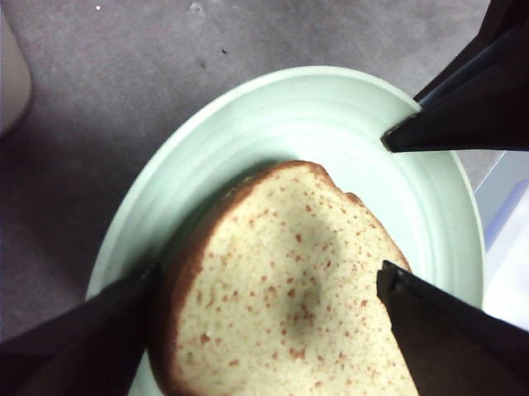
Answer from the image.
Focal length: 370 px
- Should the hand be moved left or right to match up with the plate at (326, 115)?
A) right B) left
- A
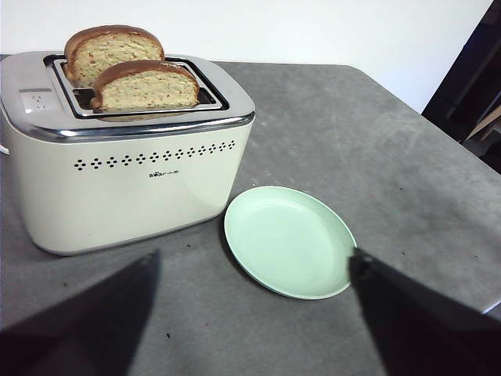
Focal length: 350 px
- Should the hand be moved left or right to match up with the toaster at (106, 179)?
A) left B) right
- A
